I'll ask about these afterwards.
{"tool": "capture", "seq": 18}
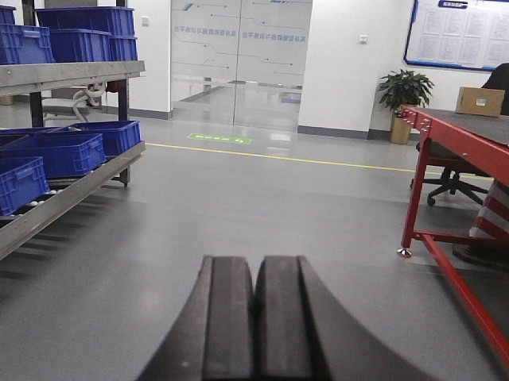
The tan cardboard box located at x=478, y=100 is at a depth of 2.3 m.
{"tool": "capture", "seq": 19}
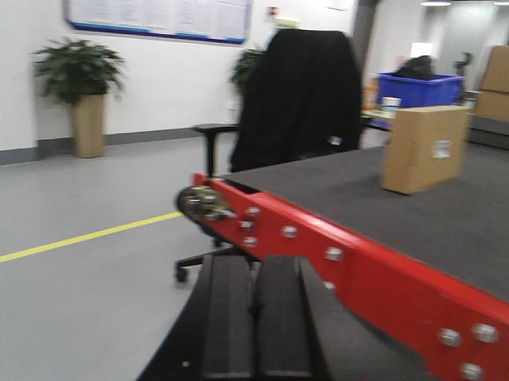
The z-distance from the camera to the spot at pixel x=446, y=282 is 0.5 m.
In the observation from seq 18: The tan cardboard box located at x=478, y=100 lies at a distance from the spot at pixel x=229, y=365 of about 2.6 m.
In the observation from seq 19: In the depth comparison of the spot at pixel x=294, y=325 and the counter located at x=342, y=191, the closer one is the spot at pixel x=294, y=325.
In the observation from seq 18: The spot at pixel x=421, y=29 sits 5.1 m from the camera.
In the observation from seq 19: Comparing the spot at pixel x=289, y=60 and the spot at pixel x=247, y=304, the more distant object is the spot at pixel x=289, y=60.
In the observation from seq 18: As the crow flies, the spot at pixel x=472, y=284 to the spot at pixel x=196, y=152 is 2.7 m.
